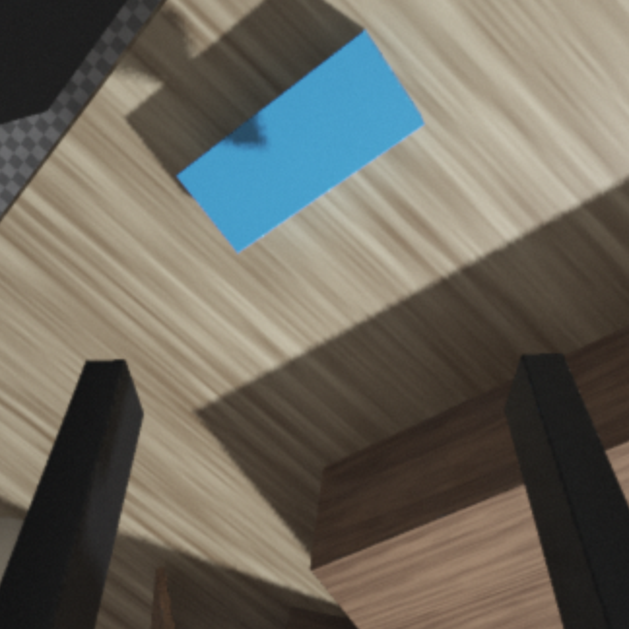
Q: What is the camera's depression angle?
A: ~64°
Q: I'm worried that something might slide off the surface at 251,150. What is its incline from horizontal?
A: ~0°
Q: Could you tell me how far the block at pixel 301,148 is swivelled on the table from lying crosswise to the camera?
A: ~36°
